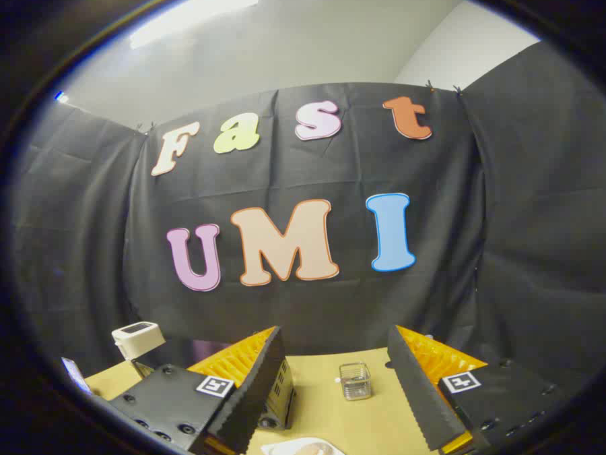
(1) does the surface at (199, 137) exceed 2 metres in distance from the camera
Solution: No
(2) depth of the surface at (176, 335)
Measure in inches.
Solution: 33.3 inches
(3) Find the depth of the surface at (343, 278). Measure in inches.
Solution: 30.0 inches
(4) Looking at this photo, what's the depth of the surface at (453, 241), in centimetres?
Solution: 70.7 centimetres
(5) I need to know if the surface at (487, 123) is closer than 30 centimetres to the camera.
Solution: No
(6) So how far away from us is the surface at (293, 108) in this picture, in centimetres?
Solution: 88.1 centimetres
